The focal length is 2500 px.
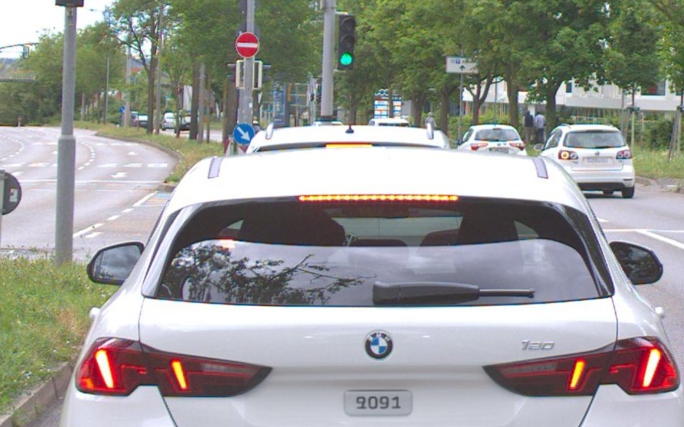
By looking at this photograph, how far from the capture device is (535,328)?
6.51 m

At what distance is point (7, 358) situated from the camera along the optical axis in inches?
543

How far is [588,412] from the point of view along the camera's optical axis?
6.56 meters

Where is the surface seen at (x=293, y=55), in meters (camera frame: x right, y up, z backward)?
(-1.27, 4.14, -65.62)

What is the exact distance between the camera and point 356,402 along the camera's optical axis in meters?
6.54

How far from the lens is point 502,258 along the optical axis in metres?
6.58

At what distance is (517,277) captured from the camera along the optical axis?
21.6ft

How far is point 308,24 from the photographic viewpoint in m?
65.3

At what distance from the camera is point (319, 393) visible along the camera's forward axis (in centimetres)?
656

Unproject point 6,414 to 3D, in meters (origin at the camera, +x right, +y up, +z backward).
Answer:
(-1.62, -0.97, -12.22)

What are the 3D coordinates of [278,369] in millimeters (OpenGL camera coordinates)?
(-163, -401, -6462)

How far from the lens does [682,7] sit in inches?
2689
